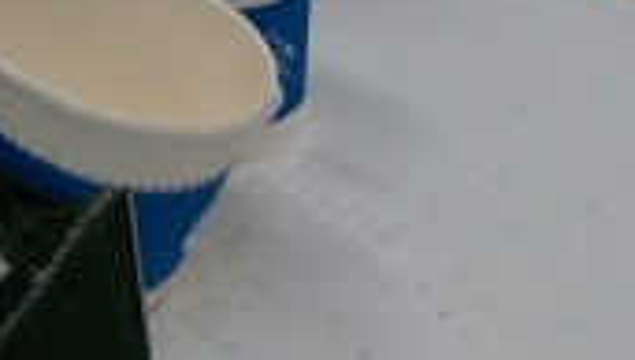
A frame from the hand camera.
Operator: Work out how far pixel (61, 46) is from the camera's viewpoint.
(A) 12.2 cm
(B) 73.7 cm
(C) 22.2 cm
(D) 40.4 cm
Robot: C
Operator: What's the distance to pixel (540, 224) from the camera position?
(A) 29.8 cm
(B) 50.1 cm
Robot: A
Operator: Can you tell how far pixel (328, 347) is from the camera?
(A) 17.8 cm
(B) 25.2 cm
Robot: B
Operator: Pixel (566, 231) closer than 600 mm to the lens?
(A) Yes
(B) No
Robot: A
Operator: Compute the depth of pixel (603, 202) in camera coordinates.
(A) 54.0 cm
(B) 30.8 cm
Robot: B
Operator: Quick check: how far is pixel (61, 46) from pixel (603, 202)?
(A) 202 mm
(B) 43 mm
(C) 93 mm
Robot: A
